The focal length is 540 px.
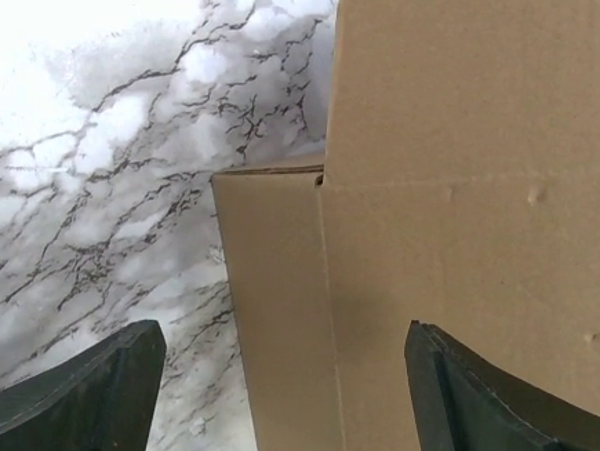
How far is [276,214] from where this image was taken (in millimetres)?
185

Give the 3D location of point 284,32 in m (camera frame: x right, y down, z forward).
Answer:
(-0.006, -0.082, 0.238)

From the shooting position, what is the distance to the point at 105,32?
0.583 ft

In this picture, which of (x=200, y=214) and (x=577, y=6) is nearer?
(x=577, y=6)

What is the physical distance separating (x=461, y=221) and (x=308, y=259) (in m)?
0.051

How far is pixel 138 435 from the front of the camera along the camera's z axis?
125mm

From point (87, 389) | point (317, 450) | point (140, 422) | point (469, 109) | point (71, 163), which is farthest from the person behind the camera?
point (317, 450)

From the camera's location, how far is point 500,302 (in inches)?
6.13

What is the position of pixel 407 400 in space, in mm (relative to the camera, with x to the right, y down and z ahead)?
(35, 58, 173)

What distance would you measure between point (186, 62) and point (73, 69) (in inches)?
1.72

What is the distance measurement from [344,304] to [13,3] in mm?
130

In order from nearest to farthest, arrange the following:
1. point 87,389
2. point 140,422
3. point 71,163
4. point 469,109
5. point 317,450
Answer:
point 87,389
point 140,422
point 469,109
point 71,163
point 317,450

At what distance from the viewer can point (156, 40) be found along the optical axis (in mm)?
192

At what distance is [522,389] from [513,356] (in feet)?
0.235

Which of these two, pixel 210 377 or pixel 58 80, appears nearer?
pixel 58 80

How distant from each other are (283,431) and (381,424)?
0.169 ft

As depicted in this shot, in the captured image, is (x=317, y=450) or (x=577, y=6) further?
(x=317, y=450)

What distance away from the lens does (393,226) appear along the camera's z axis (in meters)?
0.161

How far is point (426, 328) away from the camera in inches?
5.24

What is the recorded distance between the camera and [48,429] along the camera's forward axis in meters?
0.083

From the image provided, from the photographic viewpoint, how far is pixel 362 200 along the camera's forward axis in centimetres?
16.3

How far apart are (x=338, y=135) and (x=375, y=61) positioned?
2.3 centimetres

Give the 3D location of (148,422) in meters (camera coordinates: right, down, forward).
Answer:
(-0.038, 0.050, 0.133)
